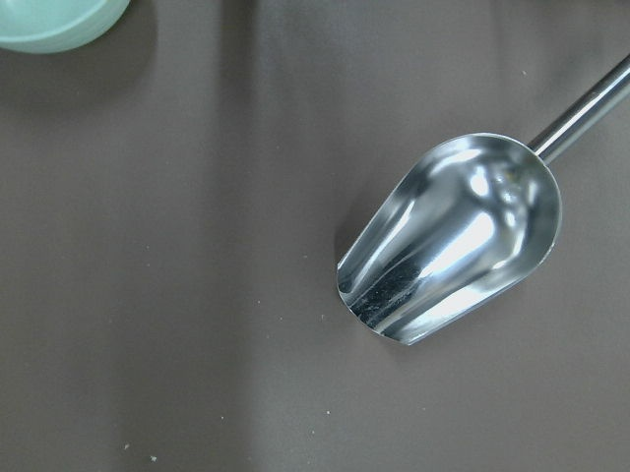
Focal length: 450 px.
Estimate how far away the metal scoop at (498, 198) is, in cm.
27.6
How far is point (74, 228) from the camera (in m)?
0.30
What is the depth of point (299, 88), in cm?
31.8
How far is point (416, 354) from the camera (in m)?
0.31
